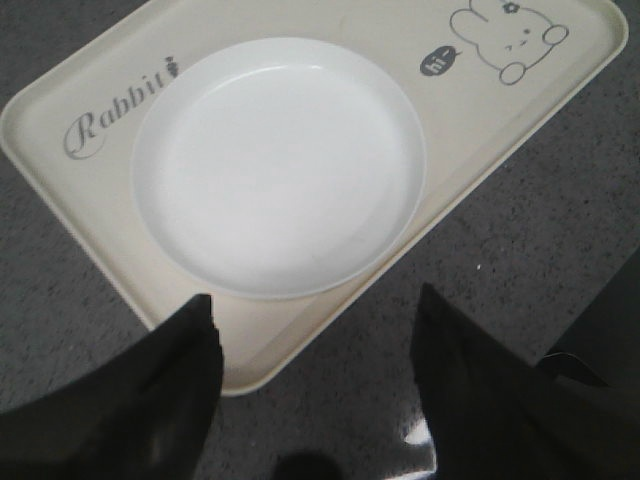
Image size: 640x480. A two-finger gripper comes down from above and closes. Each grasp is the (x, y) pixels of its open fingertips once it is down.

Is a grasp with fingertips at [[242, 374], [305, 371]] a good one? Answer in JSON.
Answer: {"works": false, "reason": "slips"}

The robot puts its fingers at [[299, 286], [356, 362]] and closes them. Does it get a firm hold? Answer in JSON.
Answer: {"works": false, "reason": "blocked"}

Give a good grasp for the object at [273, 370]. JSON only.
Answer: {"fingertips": [[283, 335], [312, 366]]}

